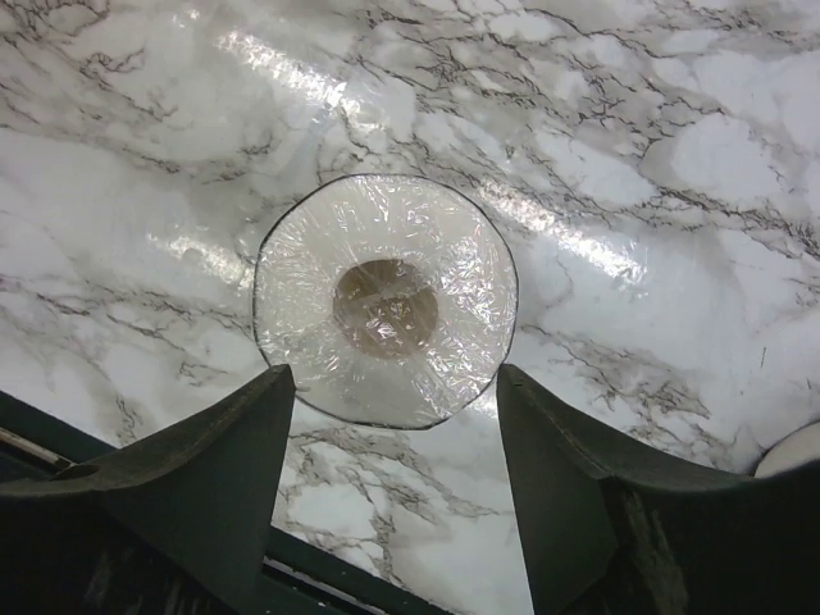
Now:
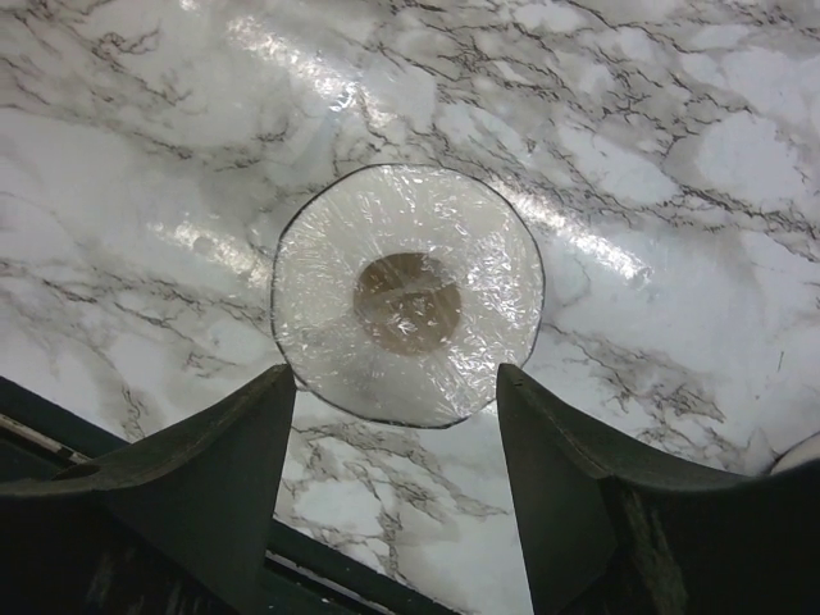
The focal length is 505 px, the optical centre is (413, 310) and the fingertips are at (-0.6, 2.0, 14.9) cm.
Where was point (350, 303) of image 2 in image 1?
[330, 309]
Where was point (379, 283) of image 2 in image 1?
[356, 290]
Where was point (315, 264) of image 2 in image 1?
[294, 272]
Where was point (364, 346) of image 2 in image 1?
[344, 351]
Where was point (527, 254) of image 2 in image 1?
[499, 258]
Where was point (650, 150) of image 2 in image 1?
[626, 153]
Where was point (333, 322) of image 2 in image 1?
[314, 328]
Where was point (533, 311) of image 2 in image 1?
[508, 313]
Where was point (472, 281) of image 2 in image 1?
[446, 285]
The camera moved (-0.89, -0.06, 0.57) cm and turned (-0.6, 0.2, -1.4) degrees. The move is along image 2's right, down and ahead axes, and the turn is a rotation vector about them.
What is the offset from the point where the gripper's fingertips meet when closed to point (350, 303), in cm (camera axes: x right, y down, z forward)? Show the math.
Same point in image 1: (330, 309)
Lens distortion: small
With the camera's turn undone = (330, 309) rotated by (0.6, -0.2, 1.4) degrees = (328, 302)
Shift in x = 328 - 350 = -22 px
Pixels from centre = 328 - 413 = -85 px
Depth = (focal length * move right - pixels from centre * move ahead) / shift = (505 * (-0.89) - (-85) * 0.57) / (-22) = (-449.45 - (-48.45)) / (-22) = -401 / (-22) = 18.2 cm
Right of the camera = (x - centre x) * depth / focal length = (350 - 413) * 18.2 / 505 = -2.3 cm
Down from the camera = (y - centre y) * depth / focal length = (303 - 310) * 18.2 / 505 = -0.3 cm
From the fingertips = (right, down, depth) - fingertips = (-2.3, -0.3, 18.2) - (-0.6, 2.0, 14.9) = (-1.7, -2.3, 3.3) cm
Would closing now pinch that exact spot? no
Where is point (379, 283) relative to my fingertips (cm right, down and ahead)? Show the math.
Same point in image 1: (356, 290)
Lens distortion: small
With the camera's turn undone = (356, 290) rotated by (0.6, -0.2, 1.4) degrees = (355, 283)
Shift in x = 355 - 379 = -24 px
Pixels from centre = 355 - 413 = -58 px
Depth = (focal length * move right - pixels from centre * move ahead) / shift = (505 * (-0.89) - (-58) * 0.57) / (-24) = (-449.45 - (-33.06)) / (-24) = -416.39 / (-24) = 17.3 cm
Right of the camera = (x - centre x) * depth / focal length = (379 - 413) * 17.3 / 505 = -1.2 cm
Down from the camera = (y - centre y) * depth / focal length = (283 - 310) * 17.3 / 505 = -0.9 cm
From the fingertips = (right, down, depth) - fingertips = (-1.2, -0.9, 17.3) - (-0.6, 2.0, 14.9) = (-0.6, -2.9, 2.4) cm
Would closing now pinch that exact spot? no
